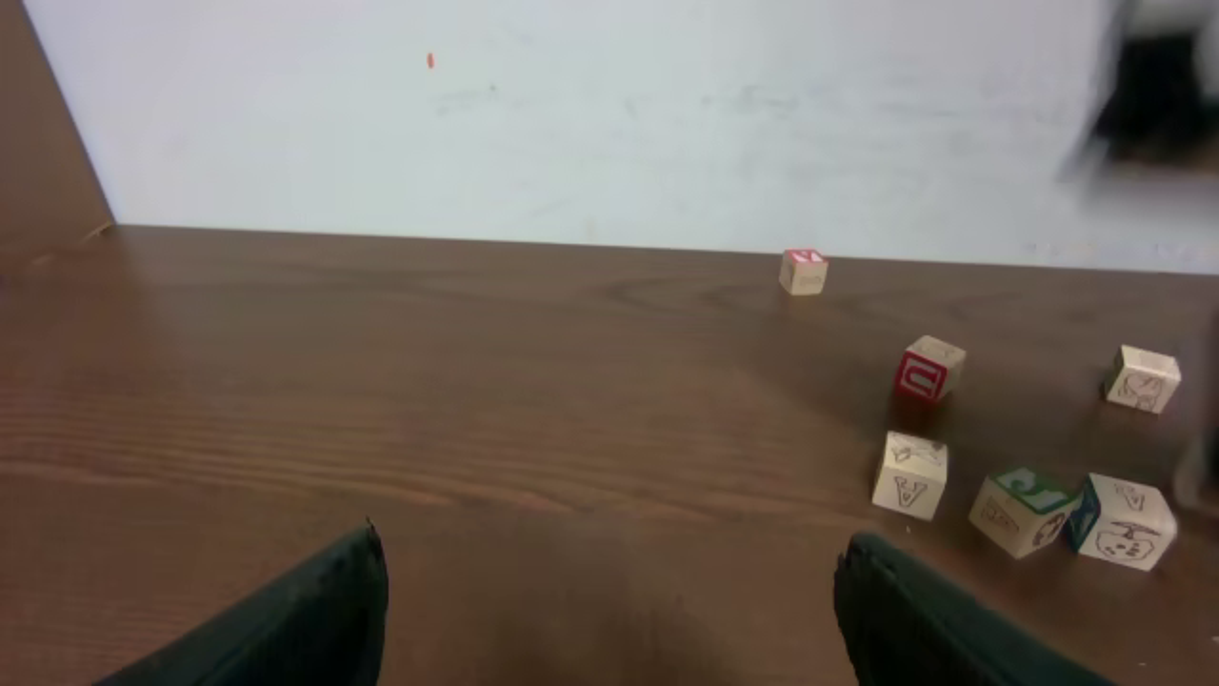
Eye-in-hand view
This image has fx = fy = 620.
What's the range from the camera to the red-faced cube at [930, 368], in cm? 39.3 cm
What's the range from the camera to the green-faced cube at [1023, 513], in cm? 29.1 cm
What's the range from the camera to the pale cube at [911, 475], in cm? 30.8 cm
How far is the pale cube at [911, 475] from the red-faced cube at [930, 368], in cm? 11.2 cm
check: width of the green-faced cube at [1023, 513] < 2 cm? no
